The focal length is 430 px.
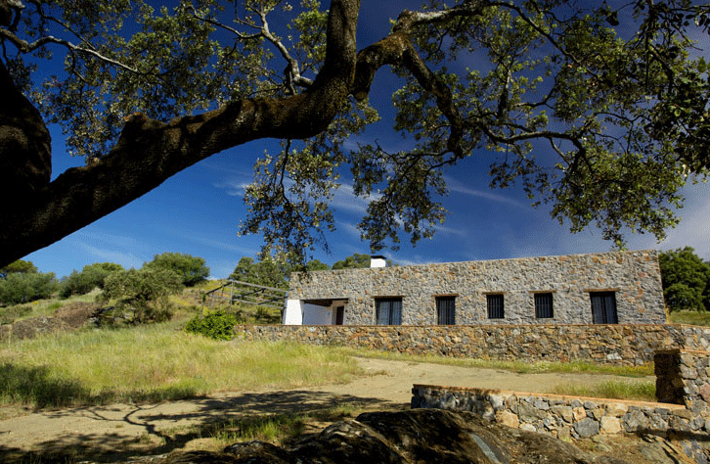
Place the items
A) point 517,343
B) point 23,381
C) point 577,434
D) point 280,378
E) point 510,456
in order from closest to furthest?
point 510,456 → point 577,434 → point 23,381 → point 280,378 → point 517,343

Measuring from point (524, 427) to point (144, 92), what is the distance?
9071 millimetres

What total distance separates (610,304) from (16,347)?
2296cm

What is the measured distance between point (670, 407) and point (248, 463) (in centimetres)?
685

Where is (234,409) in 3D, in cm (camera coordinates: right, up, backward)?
(-229, -337, -823)

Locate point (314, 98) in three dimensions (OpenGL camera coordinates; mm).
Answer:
(-379, 1245, -4043)

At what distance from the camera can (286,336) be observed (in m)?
20.8

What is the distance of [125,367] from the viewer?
1140cm

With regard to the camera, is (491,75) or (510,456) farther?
(491,75)

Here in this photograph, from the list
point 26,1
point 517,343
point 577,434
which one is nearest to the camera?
point 577,434

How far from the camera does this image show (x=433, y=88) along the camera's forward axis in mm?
6156

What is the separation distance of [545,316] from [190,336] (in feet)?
51.3

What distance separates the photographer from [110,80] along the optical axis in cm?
889

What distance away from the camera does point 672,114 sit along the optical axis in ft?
15.6

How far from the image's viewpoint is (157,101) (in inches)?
346

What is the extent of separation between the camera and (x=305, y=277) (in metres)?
8.73

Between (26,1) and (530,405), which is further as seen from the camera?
(26,1)

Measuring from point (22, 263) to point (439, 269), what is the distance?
45739mm

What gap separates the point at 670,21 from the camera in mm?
4992

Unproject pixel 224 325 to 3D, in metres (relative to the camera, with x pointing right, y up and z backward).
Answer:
(-6.07, -4.34, -20.16)

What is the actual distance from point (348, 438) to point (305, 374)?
9704mm

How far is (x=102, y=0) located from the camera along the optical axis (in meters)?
8.45

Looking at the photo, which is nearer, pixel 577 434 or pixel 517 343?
pixel 577 434
